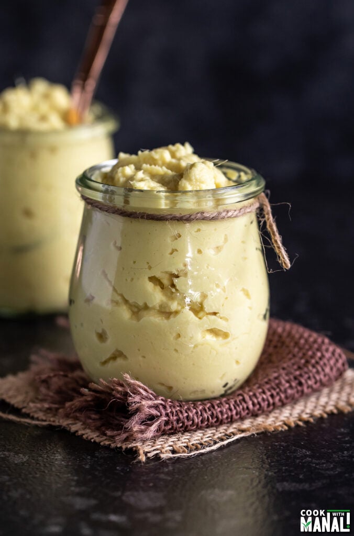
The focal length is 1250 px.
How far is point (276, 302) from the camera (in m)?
0.60
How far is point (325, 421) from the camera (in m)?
0.47
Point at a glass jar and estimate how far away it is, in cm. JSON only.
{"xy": [170, 287], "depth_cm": 44.8}
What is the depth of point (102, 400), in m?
0.46
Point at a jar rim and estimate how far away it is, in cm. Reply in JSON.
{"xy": [170, 197], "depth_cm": 44.2}
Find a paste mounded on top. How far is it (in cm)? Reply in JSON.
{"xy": [166, 170], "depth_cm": 46.0}
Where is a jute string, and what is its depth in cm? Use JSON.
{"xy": [208, 217], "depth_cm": 44.7}
